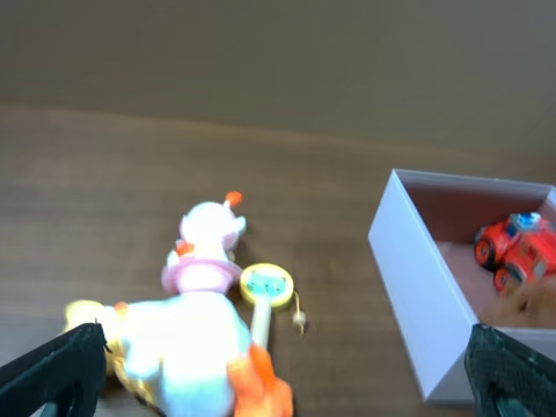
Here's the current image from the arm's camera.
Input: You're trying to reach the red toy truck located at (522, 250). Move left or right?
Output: Right.
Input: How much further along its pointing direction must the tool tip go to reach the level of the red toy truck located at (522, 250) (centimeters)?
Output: 24.5 centimetres.
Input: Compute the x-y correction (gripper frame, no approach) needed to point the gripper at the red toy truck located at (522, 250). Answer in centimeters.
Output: Right 23.4 centimetres and down 12.8 centimetres.
